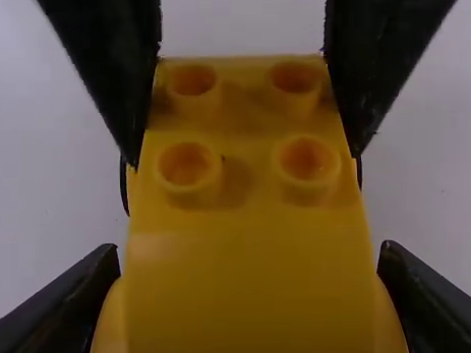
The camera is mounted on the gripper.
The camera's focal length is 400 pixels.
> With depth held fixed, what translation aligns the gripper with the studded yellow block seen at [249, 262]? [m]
0.000 m left and 0.030 m up
